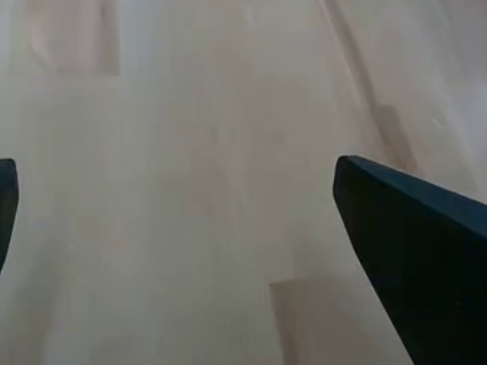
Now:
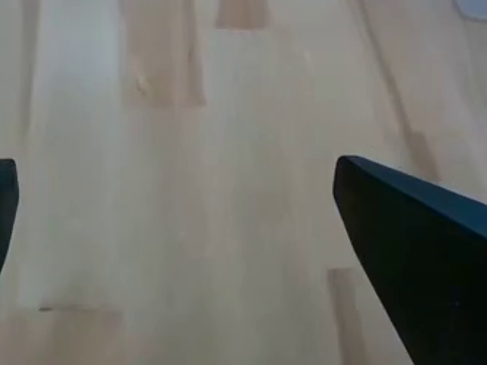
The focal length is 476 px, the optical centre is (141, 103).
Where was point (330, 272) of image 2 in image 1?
[274, 286]
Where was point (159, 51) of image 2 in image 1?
[64, 10]
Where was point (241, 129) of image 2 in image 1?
[163, 103]
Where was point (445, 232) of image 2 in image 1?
on the gripper
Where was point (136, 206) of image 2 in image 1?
hidden
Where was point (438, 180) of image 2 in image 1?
[411, 163]
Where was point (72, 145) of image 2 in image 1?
out of view
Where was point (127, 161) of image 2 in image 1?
[10, 145]
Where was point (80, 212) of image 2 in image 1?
out of view
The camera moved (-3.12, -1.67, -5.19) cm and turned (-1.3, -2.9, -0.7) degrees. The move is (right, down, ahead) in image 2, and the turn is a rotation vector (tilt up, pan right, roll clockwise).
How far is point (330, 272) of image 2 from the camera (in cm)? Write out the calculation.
Same point in image 1: (274, 286)
Lens distortion: small
Corrected for the turn = (274, 286) rotated by (1.3, 2.9, 0.7) degrees = (297, 278)
Shift in x = 297 - 330 = -33 px
Pixels from centre = 297 - 141 = 156 px
Depth = (focal length * move right - pixels from centre * move ahead) / shift = (476 * (-3.12) - 156 * (-5.19)) / (-33) = (-1485.12 - (-809.64)) / (-33) = -675.48 / (-33) = 20.5 cm
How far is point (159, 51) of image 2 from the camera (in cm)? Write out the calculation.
Same point in image 1: (64, 10)
Lens distortion: small
Corrected for the turn = (64, 10) rotated by (1.3, 2.9, 0.7) degrees = (89, -1)
Shift in x = 89 - 159 = -70 px
Pixels from centre = 89 - 141 = -52 px
Depth = (focal length * move right - pixels from centre * move ahead) / shift = (476 * (-3.12) - (-52) * (-5.19)) / (-70) = (-1485.12 - 269.88) / (-70) = -1755 / (-70) = 25.1 cm
